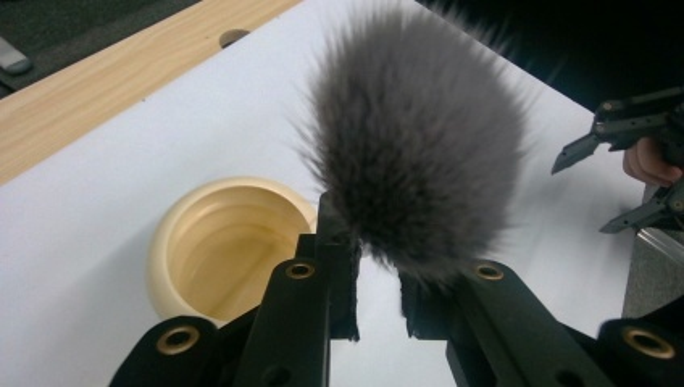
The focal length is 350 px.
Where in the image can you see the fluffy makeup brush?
(415, 152)

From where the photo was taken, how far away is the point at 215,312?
0.850 ft

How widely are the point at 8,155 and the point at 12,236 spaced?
0.096 m

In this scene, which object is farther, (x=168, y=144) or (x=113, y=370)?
(x=168, y=144)

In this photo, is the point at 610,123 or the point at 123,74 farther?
the point at 123,74

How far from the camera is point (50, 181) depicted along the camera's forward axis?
28.0 cm

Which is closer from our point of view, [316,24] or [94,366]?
[94,366]

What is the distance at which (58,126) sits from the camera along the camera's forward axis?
32.8 centimetres

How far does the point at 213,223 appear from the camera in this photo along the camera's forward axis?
0.802 ft

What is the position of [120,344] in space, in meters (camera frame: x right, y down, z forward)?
(-0.153, 0.104, 0.239)

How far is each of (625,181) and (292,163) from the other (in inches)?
16.48

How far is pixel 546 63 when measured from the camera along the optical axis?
56.1 centimetres

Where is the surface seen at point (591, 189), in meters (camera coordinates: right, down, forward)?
(0.300, -0.005, 0.419)

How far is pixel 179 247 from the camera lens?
0.708ft

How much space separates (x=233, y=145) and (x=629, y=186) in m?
0.479

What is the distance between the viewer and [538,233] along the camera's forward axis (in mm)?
370

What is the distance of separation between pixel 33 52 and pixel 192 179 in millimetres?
1269

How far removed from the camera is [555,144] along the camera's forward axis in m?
0.442
